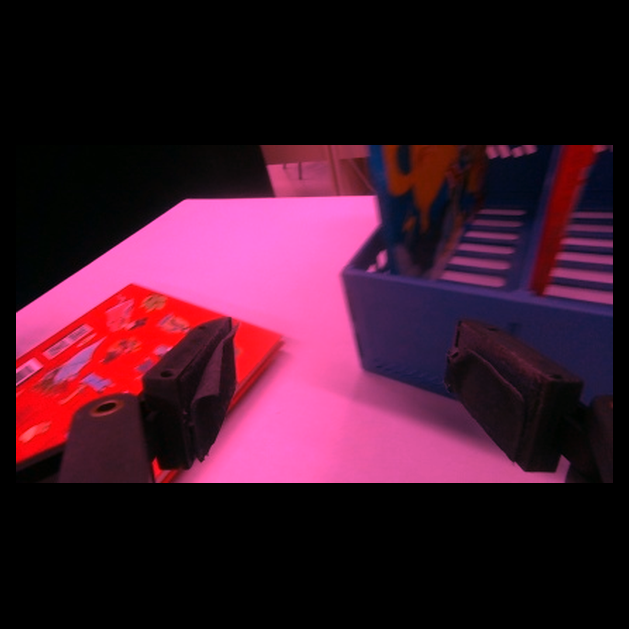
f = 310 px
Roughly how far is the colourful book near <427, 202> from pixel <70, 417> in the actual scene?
approx 300 mm
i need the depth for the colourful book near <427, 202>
The colourful book near <427, 202> sits about 210 mm away.
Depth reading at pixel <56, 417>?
About 227 mm from the camera.
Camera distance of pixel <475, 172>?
291 mm from the camera.
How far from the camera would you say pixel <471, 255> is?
I'd estimate 286 mm.
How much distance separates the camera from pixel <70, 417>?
It's about 223 mm away.
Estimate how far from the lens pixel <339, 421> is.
About 202 mm from the camera.
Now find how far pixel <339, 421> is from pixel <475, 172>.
264 mm or so.
